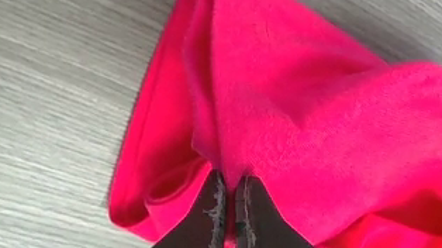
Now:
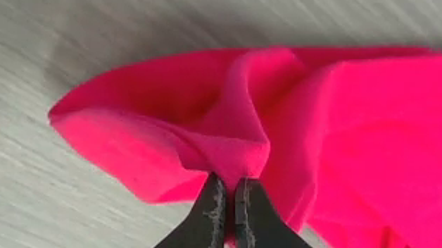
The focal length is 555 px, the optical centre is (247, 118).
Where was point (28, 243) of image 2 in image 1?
out of view
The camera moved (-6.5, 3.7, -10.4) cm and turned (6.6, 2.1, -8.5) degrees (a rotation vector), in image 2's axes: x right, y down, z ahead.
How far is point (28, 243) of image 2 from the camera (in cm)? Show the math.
Match in image 1: out of view, so can't triangulate
Depth ~ 30.0 cm
